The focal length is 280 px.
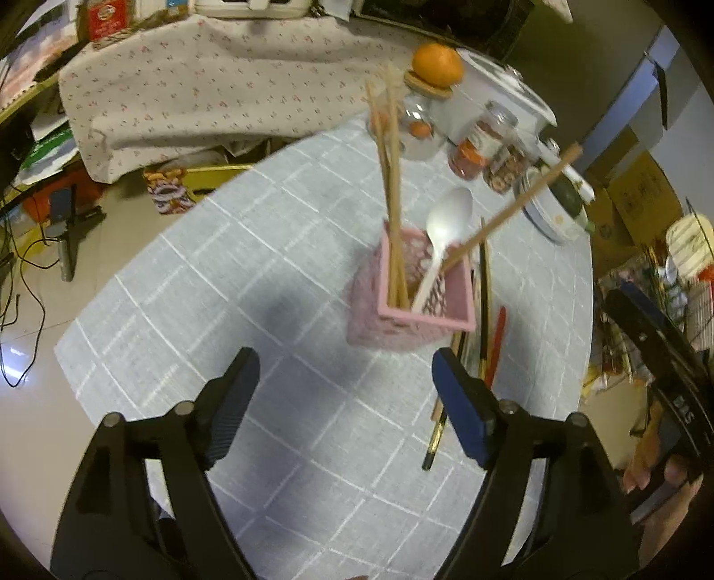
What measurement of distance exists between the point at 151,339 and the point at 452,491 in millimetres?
337

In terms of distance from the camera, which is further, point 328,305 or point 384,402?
point 328,305

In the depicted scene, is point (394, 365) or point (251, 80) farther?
point (251, 80)

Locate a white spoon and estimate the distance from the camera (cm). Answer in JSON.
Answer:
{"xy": [446, 222], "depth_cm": 19.4}

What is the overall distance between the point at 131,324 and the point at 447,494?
1.186 ft

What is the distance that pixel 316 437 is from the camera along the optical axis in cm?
21.1

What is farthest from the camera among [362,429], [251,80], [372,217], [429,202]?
[251,80]

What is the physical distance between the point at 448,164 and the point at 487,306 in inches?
10.49

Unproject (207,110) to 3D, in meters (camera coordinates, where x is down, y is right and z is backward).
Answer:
(-0.336, -0.269, -0.412)

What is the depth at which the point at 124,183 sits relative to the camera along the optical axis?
1.771ft

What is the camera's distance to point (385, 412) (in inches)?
9.24

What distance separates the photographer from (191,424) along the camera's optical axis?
0.215ft

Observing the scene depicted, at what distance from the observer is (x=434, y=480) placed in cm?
21.1

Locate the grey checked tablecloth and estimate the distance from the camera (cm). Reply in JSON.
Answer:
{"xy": [250, 249], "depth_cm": 27.2}

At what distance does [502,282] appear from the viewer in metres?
0.342

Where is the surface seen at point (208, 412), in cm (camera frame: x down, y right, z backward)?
(4.0, -4.1, -6.9)

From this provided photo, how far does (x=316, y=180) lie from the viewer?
0.334 metres

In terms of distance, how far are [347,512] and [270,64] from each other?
27.05 inches

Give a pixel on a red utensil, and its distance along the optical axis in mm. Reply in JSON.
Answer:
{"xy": [496, 343], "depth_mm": 293}

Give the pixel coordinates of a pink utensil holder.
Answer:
(404, 307)

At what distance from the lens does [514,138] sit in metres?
0.357
